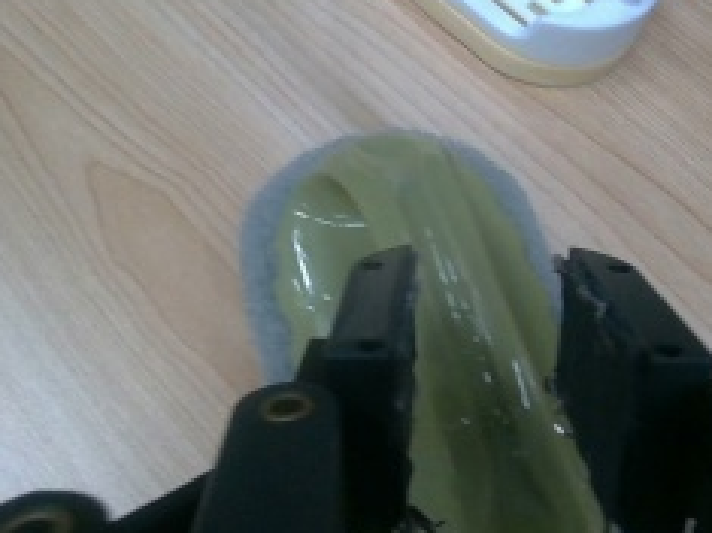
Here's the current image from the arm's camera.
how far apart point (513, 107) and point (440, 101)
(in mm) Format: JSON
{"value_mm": 24}
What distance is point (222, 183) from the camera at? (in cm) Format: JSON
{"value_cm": 20}
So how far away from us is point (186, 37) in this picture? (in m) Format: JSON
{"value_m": 0.22}
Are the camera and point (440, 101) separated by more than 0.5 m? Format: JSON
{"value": false}
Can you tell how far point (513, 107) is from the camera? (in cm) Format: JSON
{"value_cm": 21}
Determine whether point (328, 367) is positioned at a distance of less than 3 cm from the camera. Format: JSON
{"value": false}
